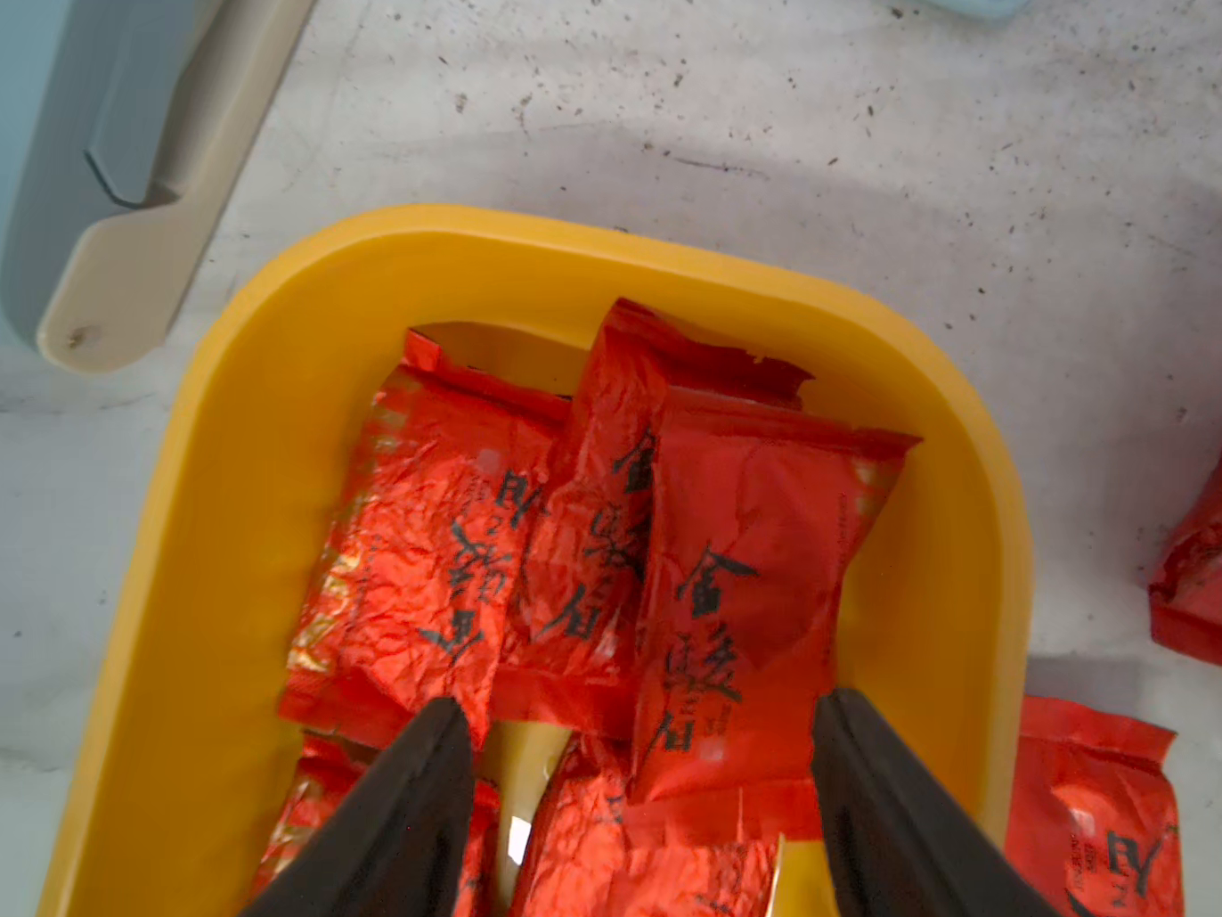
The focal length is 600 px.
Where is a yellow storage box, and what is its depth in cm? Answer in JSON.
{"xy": [509, 286], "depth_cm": 14.2}
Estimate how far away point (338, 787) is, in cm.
15.3
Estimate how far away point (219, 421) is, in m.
0.119
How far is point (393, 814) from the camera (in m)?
0.072
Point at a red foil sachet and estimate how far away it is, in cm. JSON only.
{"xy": [770, 482], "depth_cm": 12.4}
